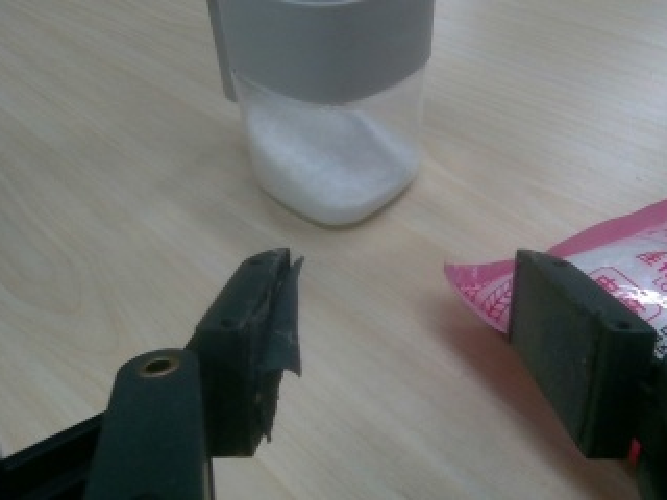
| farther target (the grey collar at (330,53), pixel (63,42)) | pixel (63,42) |
